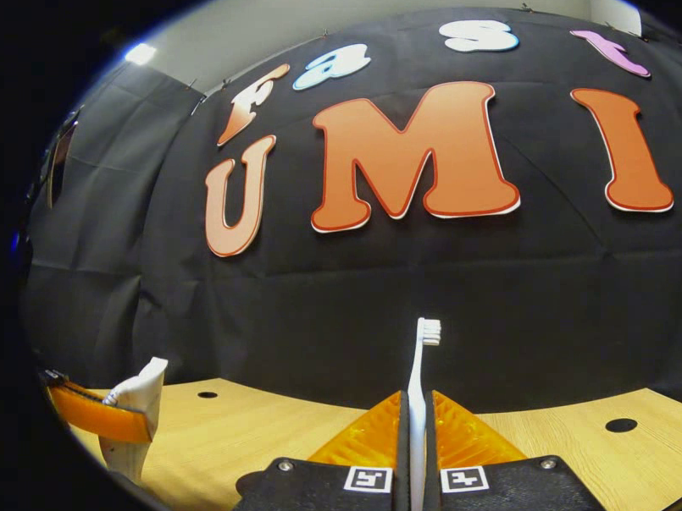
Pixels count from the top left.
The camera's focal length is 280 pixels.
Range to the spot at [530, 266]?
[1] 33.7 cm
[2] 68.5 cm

[1] 33.7 cm

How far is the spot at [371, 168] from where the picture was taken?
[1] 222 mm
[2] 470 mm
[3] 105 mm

[2] 470 mm

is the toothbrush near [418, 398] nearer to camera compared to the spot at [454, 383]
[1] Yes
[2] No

[1] Yes

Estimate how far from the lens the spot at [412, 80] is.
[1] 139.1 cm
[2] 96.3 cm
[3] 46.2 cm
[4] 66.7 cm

[3] 46.2 cm

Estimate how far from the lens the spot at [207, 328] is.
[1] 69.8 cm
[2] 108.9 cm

[1] 69.8 cm

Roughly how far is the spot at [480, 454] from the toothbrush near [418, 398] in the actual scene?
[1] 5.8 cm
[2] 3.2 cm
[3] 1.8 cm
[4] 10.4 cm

[1] 5.8 cm

